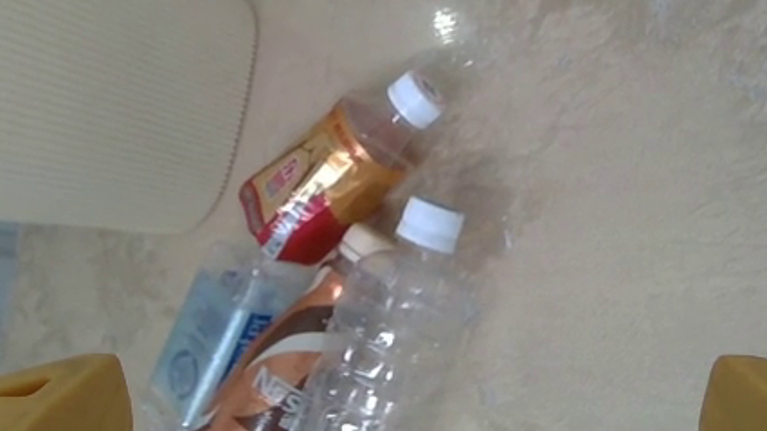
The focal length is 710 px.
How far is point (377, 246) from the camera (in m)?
0.39
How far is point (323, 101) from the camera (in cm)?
48.3
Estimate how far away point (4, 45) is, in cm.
38.4
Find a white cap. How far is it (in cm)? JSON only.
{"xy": [427, 226], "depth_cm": 35.0}
